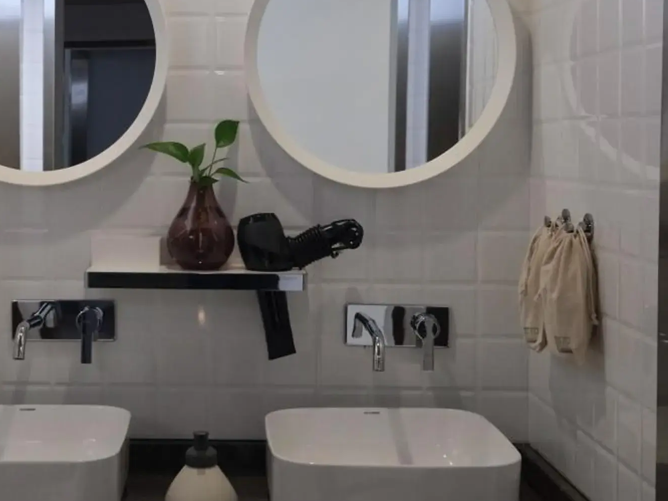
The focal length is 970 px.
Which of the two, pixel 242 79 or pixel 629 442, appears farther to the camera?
pixel 242 79

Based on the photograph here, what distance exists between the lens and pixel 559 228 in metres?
1.65

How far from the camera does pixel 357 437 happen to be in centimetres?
176

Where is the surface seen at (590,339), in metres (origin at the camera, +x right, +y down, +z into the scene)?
(0.38, 0.13, 1.57)

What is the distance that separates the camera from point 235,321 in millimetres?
1833

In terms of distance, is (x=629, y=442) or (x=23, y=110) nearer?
(x=629, y=442)

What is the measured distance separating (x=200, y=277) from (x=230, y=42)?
1.52 feet

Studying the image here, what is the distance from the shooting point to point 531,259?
1.67m

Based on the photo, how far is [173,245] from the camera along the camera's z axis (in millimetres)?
1702

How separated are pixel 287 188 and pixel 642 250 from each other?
66cm

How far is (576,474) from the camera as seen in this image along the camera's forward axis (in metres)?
1.66

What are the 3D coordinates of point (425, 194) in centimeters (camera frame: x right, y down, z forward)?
(17, -11, 185)

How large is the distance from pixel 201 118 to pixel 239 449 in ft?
2.03

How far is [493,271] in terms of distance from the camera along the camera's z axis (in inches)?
73.9

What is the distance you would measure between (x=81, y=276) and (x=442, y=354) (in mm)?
691

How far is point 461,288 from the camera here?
1874 mm

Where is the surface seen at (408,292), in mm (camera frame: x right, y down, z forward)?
(135, 77, 1864)

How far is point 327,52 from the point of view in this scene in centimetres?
180

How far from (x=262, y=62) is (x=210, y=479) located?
751 mm

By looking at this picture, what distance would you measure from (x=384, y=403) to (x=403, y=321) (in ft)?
0.52

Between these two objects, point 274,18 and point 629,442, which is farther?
point 274,18
